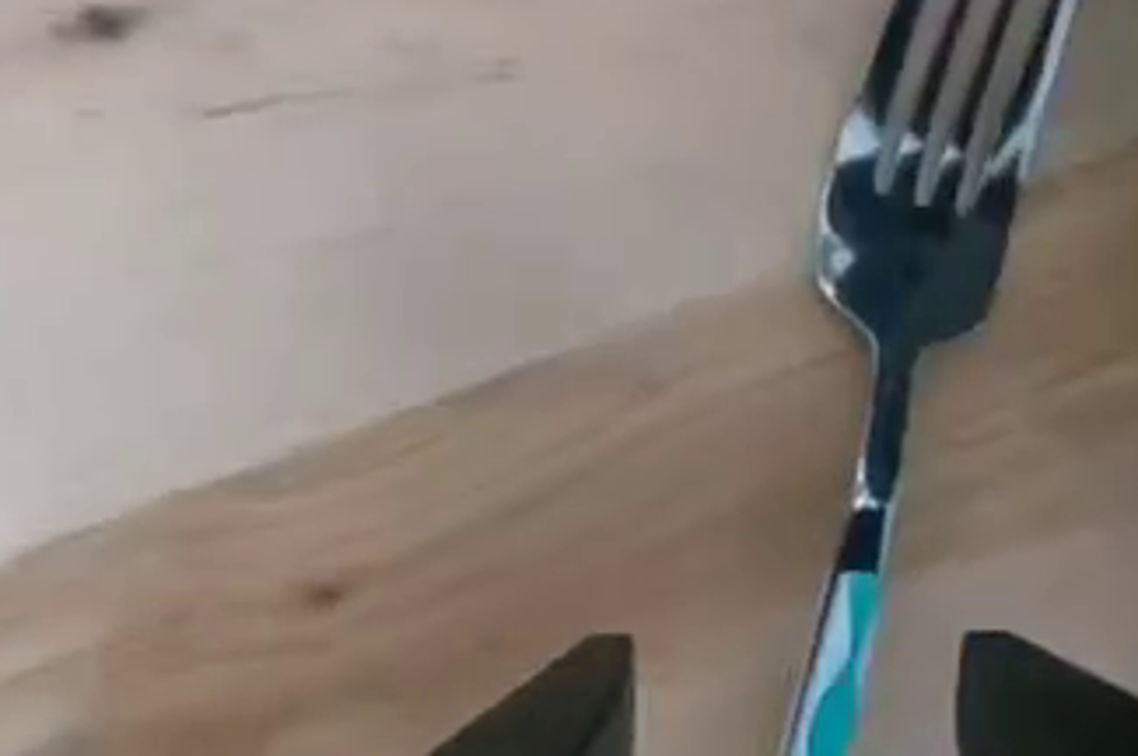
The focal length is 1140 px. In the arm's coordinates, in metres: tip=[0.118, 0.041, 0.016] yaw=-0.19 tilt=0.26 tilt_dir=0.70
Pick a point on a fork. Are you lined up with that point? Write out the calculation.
Fork: pixel (873, 442)
Spot straight below the gripper: (727, 593)
Offset right in the image ≈ 0.017 m
Offset up in the image ≈ 0.019 m
Image right, in the arm's axes = (cos(yaw), sin(yaw)) = (cos(-0.19), sin(-0.19)) = (0.982, -0.189)
Image up, in the arm's axes = (-sin(yaw), cos(yaw)) = (0.189, 0.982)
Move = offset right × image right + offset up × image up = 0.017 × (0.982, -0.189) + 0.019 × (0.189, 0.982) = (0.020, 0.015) m
New position = tip + move = (0.118, 0.041) + (0.020, 0.015) = (0.138, 0.056) m
Distance to move = √(0.020² + 0.015²) = 0.025 m
Lined up (within 0.02 m)? 0.025 ≥ 0.02, so no
